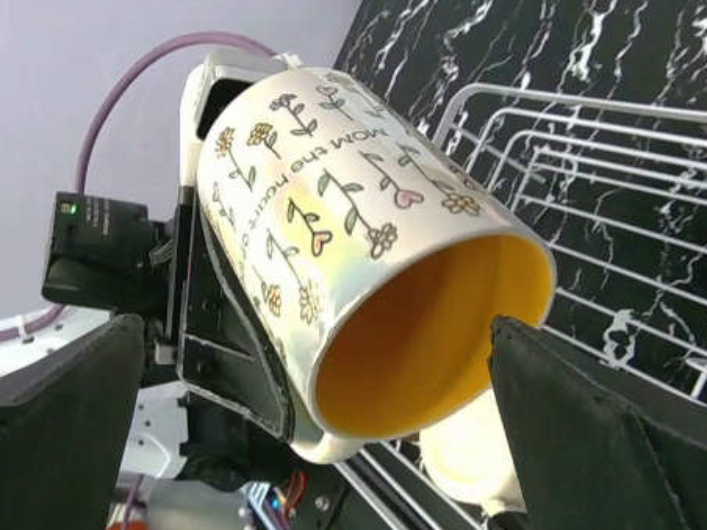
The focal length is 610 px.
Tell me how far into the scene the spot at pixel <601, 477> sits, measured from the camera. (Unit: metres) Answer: It's about 0.093 m away.
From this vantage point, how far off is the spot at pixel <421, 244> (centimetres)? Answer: 15.8 cm from the camera.
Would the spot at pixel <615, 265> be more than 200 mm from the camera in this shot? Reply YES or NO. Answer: YES
